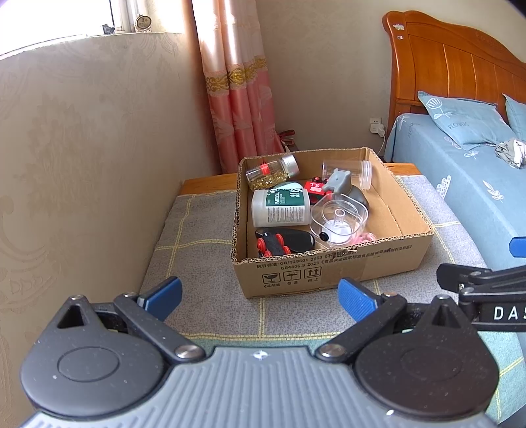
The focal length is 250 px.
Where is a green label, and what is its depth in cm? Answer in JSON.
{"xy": [287, 199], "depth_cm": 35.0}
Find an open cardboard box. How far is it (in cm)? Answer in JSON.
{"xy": [332, 273], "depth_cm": 28.0}
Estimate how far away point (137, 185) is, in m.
0.362
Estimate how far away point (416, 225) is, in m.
0.292
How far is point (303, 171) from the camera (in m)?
0.465
